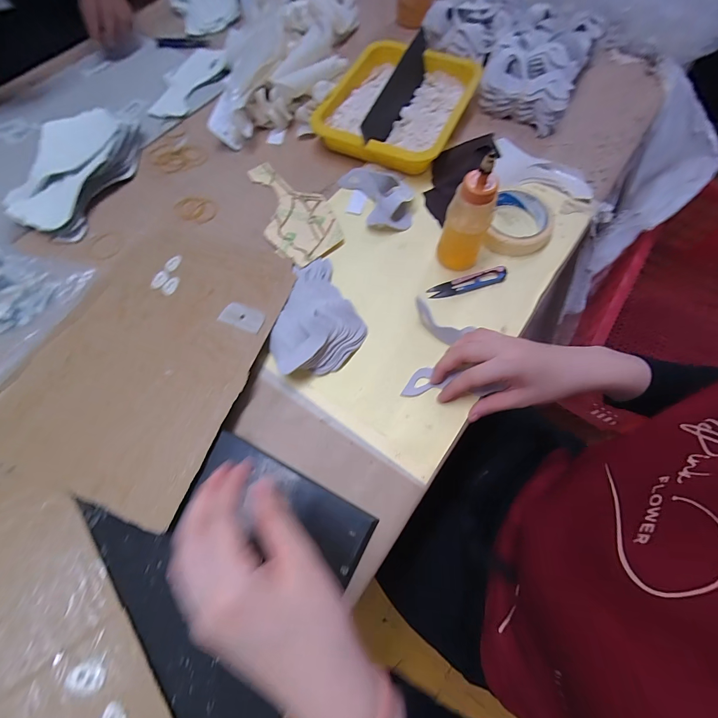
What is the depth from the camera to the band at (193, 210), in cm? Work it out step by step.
Opposite edges: (175, 204), (216, 214)
Actual size parallel to the image plane ≈ 5.9 cm
Size in the image = √((216 − 175)² + (214 − 204)²) = 42 px
Focal length ≈ 330 px
Distance = focal length × actual size / size in the image = 330 × 5.9 / 42 = 46.4 cm
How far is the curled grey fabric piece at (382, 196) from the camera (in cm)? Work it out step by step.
Opposite edges: (340, 187), (410, 187)
Actual size parallel to the image plane ≈ 9.7 cm
Size in the image = 410 − 340 = 70 px
Distance = focal length × actual size / size in the image = 330 × 9.7 / 70 = 45.7 cm
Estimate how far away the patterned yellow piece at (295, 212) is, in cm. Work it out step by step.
Opposite edges: (264, 163), (315, 259)
Actual size parallel to the image plane ≈ 15.6 cm
Size in the image = √((315 − 264)² + (259 − 163)²) = 109 px
Distance = focal length × actual size / size in the image = 330 × 15.6 / 109 = 47.2 cm
